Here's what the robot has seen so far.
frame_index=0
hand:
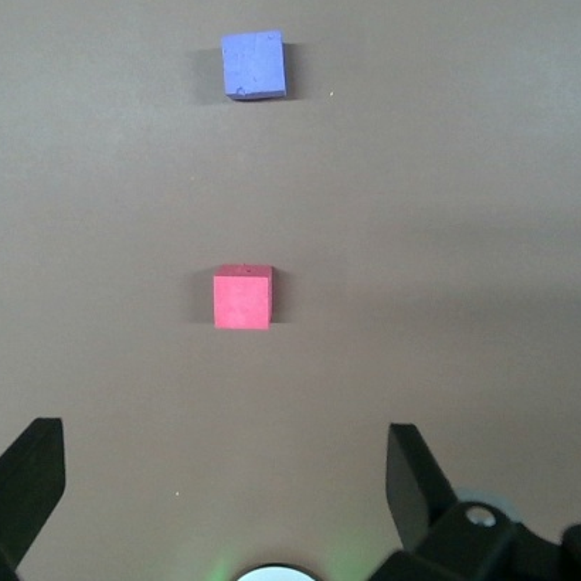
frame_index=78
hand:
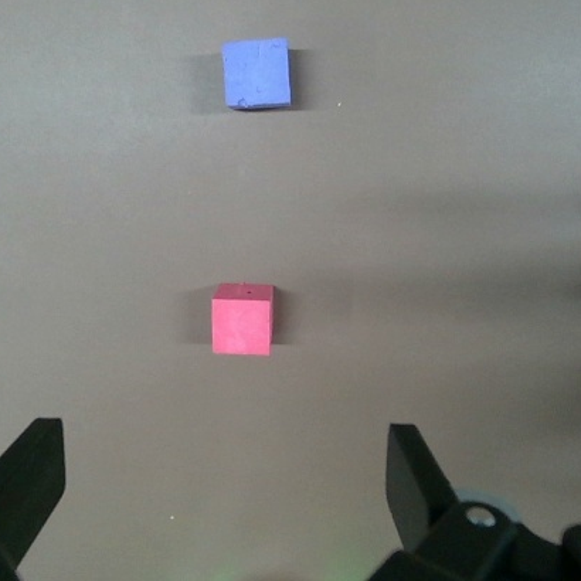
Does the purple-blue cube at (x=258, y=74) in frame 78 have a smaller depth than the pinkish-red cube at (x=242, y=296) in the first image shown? Yes.
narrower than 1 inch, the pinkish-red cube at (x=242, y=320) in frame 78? No.
